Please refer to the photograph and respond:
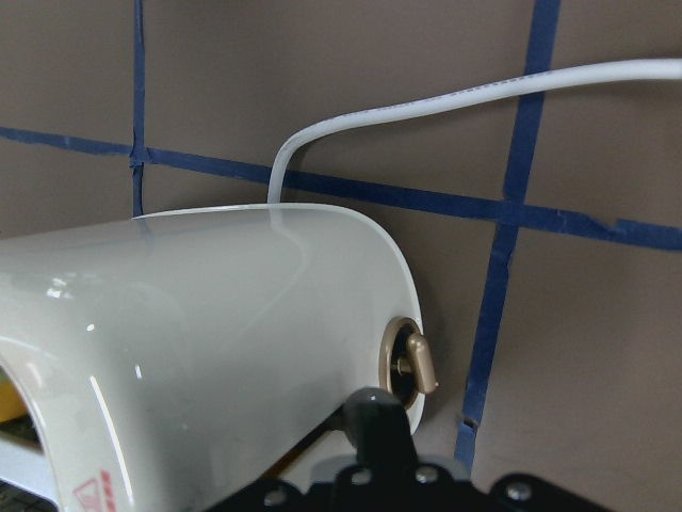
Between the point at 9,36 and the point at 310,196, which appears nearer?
the point at 310,196

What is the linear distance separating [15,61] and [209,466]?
0.395 meters

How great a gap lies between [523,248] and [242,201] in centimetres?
16.2

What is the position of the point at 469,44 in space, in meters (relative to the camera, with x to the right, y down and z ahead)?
(0.053, -0.091, 0.216)

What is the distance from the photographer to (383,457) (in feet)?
0.406

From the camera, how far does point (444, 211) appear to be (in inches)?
9.19

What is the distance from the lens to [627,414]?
21.0 cm

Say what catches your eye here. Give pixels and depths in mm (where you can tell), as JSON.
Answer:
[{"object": "small brass-coloured knob", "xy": [415, 364], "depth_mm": 202}, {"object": "white cord", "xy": [426, 107]}]

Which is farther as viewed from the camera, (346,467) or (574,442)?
(574,442)

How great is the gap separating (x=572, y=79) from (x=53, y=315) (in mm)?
197

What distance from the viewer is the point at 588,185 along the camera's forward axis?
20.2 cm

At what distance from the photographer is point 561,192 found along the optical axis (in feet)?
0.681

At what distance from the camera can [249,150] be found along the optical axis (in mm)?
284

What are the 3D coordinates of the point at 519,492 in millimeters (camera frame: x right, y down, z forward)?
(36, 50, 103)

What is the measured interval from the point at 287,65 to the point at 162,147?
108mm

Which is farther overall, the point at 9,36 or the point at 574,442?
the point at 9,36

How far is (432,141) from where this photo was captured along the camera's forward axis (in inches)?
9.09

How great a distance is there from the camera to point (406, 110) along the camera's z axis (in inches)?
9.04
